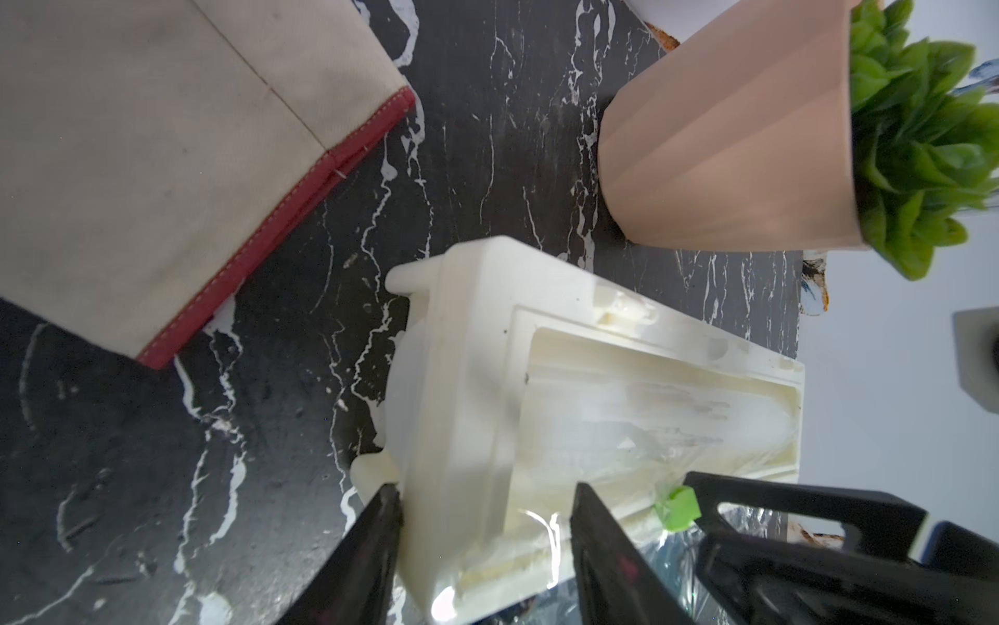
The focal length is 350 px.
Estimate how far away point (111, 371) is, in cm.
10.1
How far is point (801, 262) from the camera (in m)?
0.582
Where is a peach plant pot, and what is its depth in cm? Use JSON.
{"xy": [726, 167], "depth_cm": 16.7}
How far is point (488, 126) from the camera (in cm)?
18.1
